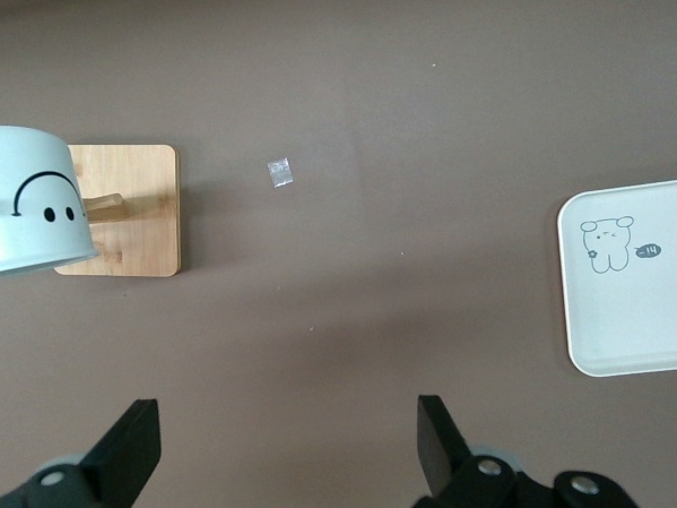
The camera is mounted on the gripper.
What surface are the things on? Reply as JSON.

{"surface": "plain grey-brown tabletop"}

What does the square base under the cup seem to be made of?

Light-coloured wood

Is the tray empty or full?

The part of the tray in view is empty.

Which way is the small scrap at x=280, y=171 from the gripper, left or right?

left

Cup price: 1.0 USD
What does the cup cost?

1.0 USD

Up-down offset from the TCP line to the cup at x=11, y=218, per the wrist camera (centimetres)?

up by 6.7

